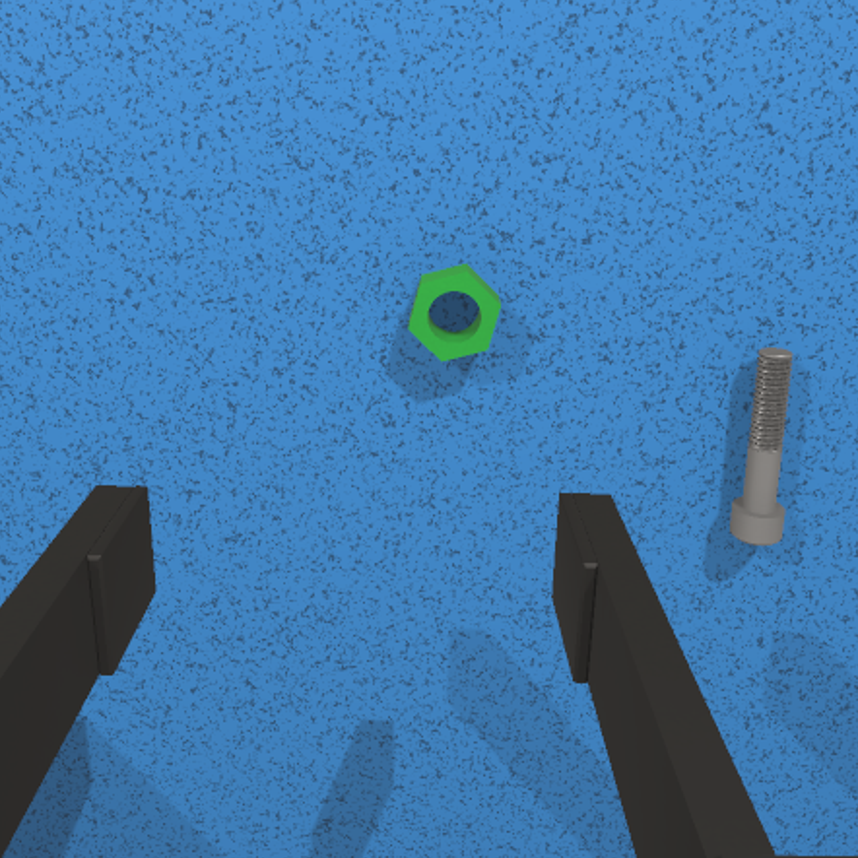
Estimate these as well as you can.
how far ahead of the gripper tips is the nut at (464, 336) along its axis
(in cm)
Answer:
6.2 centimetres more.
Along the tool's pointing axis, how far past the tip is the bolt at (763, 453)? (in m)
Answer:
That'd be 0.057 metres.
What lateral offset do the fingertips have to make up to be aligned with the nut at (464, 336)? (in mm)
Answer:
Around 22 millimetres to the right.
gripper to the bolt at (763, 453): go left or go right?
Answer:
Pretty sure it's right.
